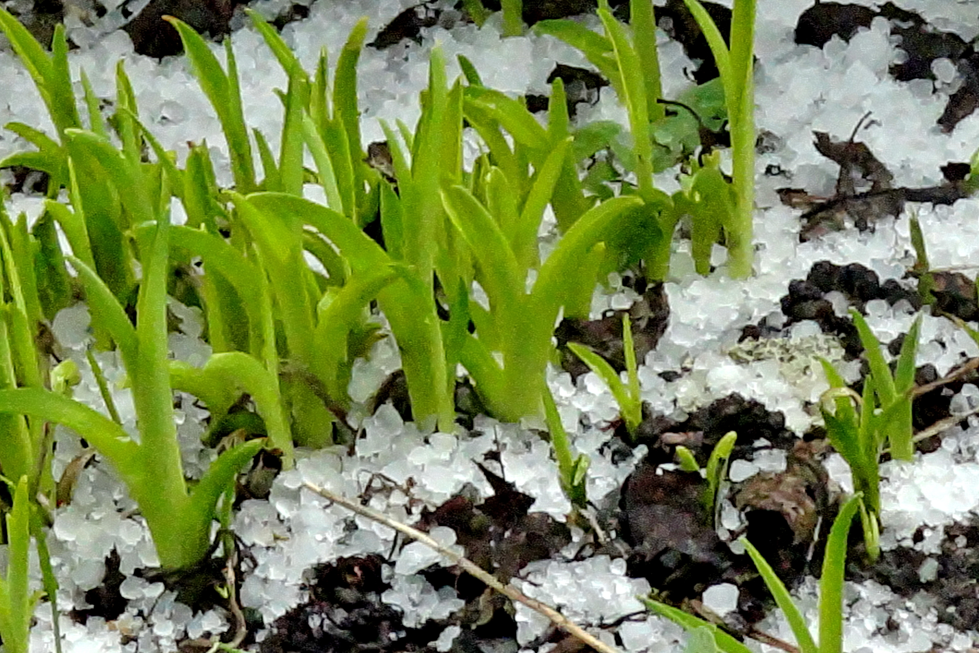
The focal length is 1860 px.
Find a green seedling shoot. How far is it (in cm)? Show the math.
Location: (893, 386)
Endpoints: (860, 313), (905, 459)
Size in the image = sqrt((905 - 860)**2 + (459 - 313)**2) = 153 px
Real size ~ 5.2 cm
Depth = focal length * real size / size in the image = 1860 * 5.2 / 153 = 63.2 cm
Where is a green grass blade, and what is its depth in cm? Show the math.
Location: (221, 103)
Endpoints: (177, 20), (254, 185)
Size in the image = sqrt((254 - 177)**2 + (185 - 20)**2) = 182 px
Real size ~ 6.9 cm
Depth = focal length * real size / size in the image = 1860 * 6.9 / 182 = 70.5 cm
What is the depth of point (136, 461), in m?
0.60
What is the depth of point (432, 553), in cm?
63.8
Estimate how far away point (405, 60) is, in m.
0.94
